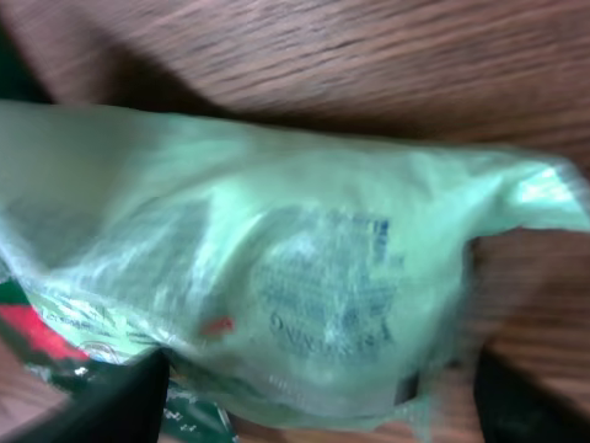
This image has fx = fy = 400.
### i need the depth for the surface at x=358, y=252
Somewhere near 2.7in.

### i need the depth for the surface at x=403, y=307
Somewhere near 2.9in.

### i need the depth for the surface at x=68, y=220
Somewhere near 3.5in.

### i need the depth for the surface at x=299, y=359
Somewhere near 3.2in.

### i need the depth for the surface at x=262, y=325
Somewhere near 3.1in.

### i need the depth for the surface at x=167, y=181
Somewhere near 3.3in.

